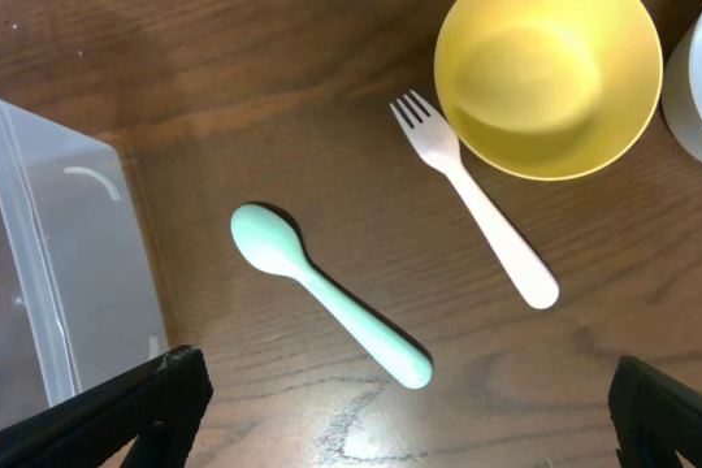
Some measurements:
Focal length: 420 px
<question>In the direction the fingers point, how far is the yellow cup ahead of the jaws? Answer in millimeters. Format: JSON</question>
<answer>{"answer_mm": 211}</answer>
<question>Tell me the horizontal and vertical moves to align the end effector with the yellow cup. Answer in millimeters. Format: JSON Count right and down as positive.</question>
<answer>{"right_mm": 91, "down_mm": -57}</answer>
